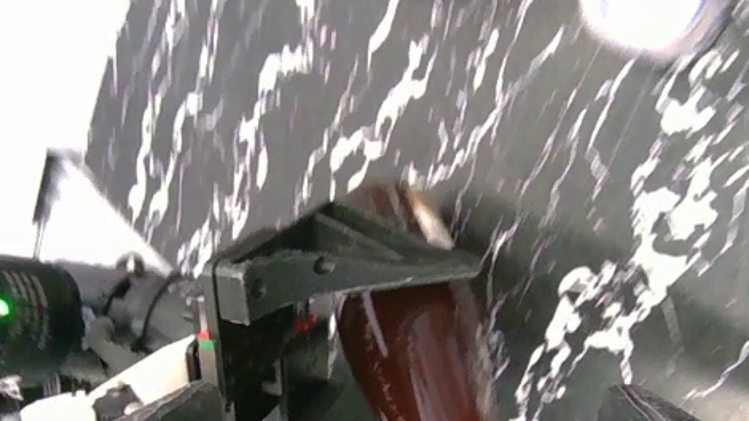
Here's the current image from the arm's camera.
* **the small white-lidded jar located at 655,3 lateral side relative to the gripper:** right
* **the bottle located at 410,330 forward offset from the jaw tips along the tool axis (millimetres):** 104
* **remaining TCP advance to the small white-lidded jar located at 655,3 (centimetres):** 24
